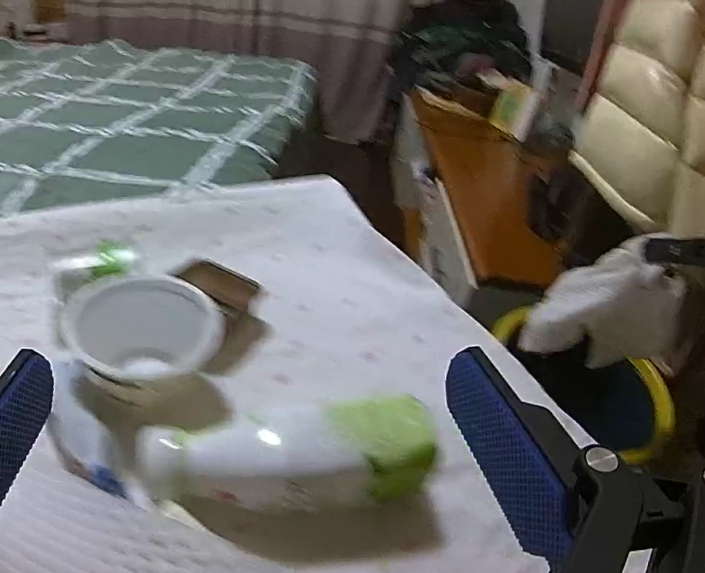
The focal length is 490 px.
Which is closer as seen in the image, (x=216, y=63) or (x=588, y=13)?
(x=588, y=13)

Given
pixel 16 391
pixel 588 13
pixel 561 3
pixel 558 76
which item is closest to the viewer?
pixel 16 391

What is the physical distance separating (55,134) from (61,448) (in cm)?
114.7

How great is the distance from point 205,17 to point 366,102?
4.008ft

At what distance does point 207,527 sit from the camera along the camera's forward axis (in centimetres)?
23.3

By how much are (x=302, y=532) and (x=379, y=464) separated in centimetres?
6.0

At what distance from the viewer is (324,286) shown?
441 mm

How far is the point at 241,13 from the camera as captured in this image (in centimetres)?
275.8

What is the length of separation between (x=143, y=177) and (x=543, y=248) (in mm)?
868

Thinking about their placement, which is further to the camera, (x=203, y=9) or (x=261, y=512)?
(x=203, y=9)

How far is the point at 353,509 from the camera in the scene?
263 mm

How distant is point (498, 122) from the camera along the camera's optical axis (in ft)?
6.14

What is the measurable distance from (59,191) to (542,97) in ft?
5.60

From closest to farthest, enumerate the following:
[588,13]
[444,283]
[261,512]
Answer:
[261,512] < [444,283] < [588,13]

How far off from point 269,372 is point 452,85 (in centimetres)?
205.0

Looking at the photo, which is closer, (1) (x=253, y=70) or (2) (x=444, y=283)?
(2) (x=444, y=283)

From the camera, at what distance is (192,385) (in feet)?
1.02

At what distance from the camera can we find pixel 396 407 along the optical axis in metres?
0.26

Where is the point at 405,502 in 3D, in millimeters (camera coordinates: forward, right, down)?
(274, 37, 130)

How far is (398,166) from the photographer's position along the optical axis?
2242mm

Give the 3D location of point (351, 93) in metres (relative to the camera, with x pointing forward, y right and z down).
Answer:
(3.028, 0.024, -1.247)

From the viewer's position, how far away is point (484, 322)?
92.4 cm

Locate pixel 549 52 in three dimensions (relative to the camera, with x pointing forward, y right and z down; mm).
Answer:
(1662, 826, -868)
